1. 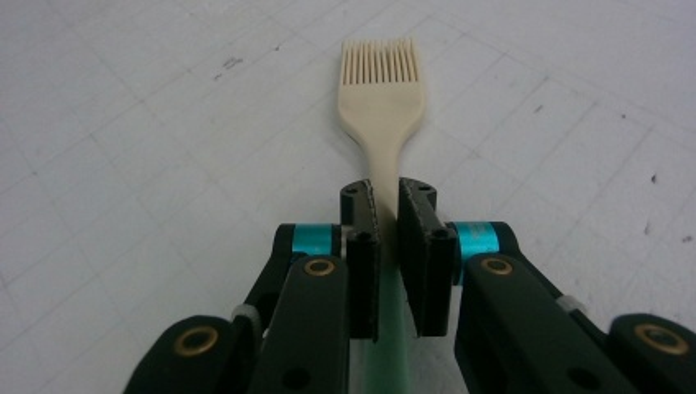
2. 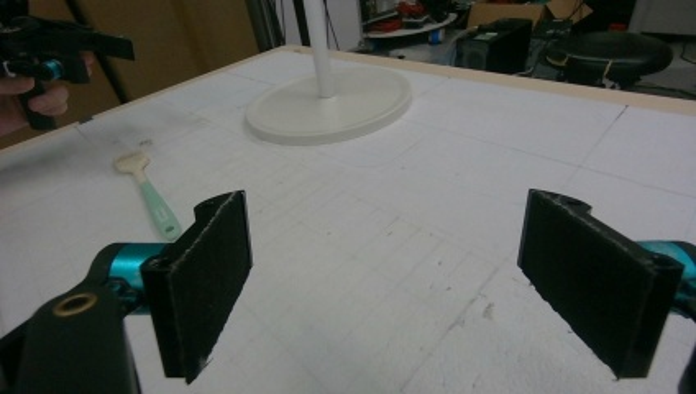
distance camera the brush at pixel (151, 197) 33.3 cm
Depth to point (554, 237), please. 8.8 cm
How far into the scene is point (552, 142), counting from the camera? 31.3 cm
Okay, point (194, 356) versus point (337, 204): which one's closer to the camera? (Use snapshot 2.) point (194, 356)
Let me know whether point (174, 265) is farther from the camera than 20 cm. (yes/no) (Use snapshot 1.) no
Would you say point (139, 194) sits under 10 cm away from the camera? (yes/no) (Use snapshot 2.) no
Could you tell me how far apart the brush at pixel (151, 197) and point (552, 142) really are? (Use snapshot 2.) 36.8 cm
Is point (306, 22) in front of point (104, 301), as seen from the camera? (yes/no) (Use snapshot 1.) no
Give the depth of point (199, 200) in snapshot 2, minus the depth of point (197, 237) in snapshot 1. 20.4 cm
